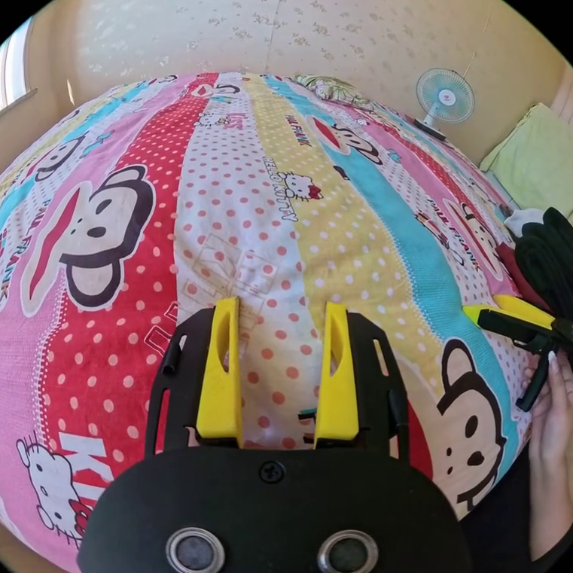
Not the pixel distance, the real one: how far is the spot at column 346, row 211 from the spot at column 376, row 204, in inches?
2.9 in.

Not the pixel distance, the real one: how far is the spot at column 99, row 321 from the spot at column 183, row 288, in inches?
3.0 in.

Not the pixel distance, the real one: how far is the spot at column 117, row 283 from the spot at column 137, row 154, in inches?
10.5 in.

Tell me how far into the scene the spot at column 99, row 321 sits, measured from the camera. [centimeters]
12.5 cm.

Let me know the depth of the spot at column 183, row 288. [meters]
0.156 m.

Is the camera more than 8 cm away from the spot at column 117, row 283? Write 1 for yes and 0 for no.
1

